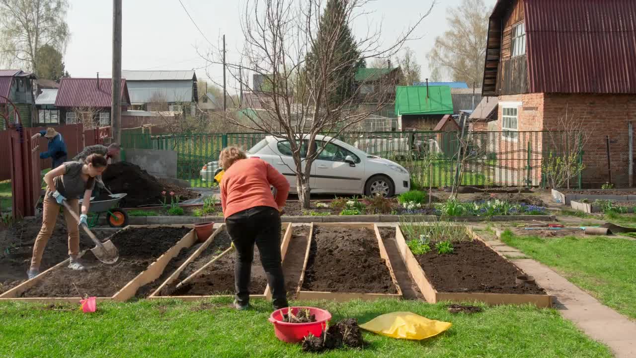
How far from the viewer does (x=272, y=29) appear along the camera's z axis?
37.1ft

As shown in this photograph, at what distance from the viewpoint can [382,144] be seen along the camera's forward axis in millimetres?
19453

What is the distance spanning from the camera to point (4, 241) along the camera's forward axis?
941cm

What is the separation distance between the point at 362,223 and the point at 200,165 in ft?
27.2

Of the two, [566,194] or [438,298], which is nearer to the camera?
[438,298]

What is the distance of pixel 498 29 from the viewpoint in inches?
884

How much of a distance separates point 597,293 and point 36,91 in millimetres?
55914

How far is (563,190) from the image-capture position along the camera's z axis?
1516 cm

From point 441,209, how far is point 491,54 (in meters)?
12.9

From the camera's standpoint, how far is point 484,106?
1454 inches

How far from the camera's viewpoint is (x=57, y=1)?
5781 centimetres

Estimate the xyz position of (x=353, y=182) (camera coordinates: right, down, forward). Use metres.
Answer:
(0.82, 0.08, 14.16)

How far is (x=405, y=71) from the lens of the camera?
149 ft

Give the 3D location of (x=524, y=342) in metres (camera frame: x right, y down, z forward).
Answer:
(1.66, 1.31, 4.82)

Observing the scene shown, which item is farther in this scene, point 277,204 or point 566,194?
point 566,194

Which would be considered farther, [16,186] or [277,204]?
[16,186]

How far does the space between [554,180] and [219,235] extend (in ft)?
32.9

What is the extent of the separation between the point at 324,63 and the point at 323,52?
0.73ft

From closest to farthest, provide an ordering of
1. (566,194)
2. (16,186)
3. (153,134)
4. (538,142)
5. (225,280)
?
(225,280), (16,186), (566,194), (538,142), (153,134)

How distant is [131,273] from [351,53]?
7.98m

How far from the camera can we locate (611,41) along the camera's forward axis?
1828cm

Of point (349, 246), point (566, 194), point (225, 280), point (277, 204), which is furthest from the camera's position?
point (566, 194)

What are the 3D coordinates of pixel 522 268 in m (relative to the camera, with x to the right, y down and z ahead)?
(2.71, 1.18, 7.96)
